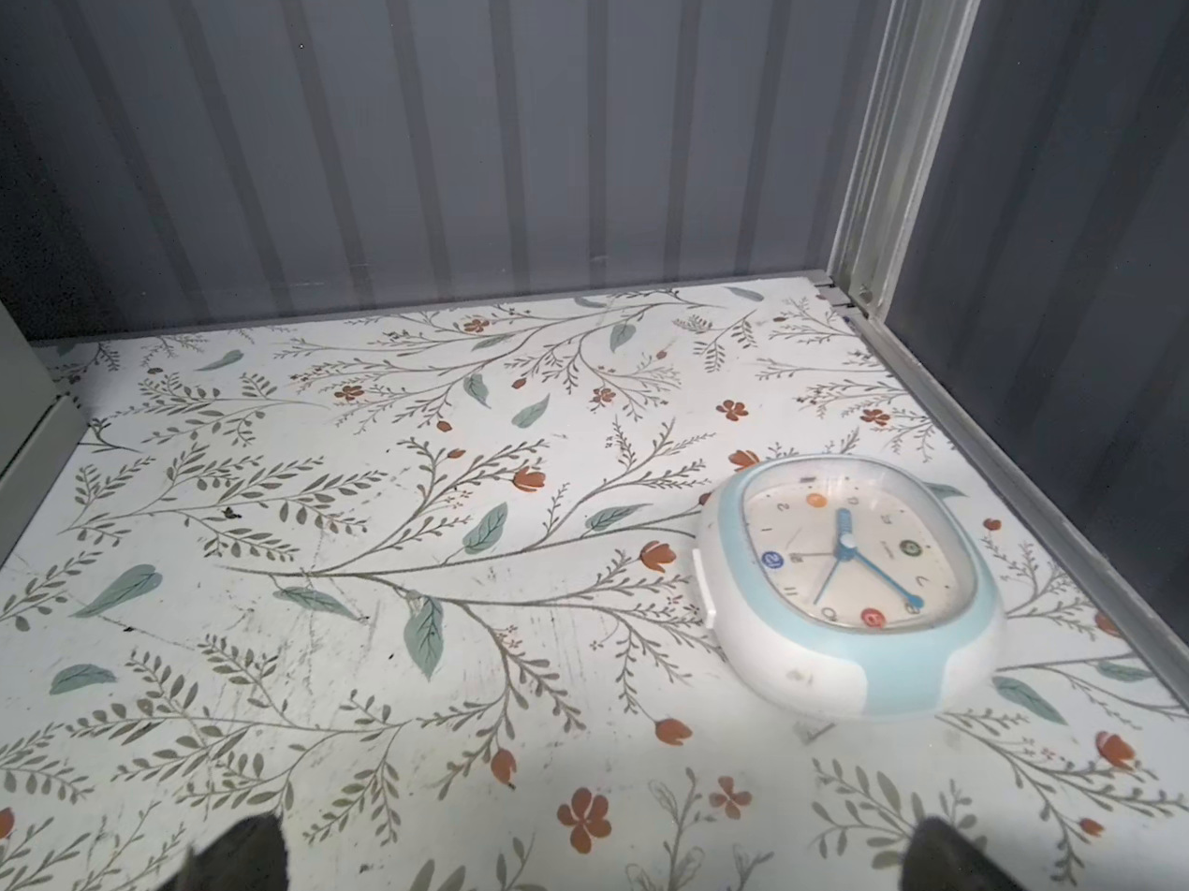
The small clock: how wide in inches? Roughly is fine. 4
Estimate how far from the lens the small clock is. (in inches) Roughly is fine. 9
